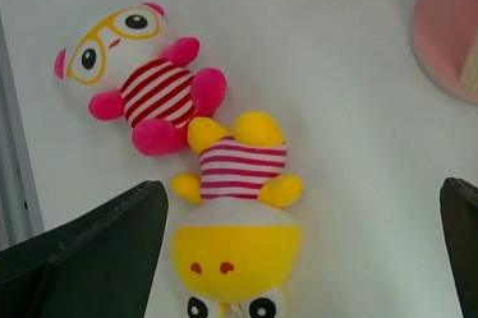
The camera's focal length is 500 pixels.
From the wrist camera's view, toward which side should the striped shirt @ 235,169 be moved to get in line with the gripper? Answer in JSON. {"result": "right"}
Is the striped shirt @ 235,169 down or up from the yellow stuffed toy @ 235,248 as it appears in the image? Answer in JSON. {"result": "up"}
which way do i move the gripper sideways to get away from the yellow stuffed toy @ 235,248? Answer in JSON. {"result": "right"}
